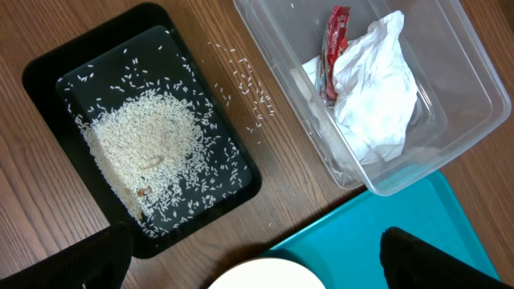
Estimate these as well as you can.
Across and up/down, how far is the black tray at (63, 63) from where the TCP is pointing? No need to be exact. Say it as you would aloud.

Twenty-five centimetres left, two centimetres up

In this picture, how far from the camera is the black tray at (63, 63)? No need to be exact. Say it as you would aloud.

Thirty-three centimetres

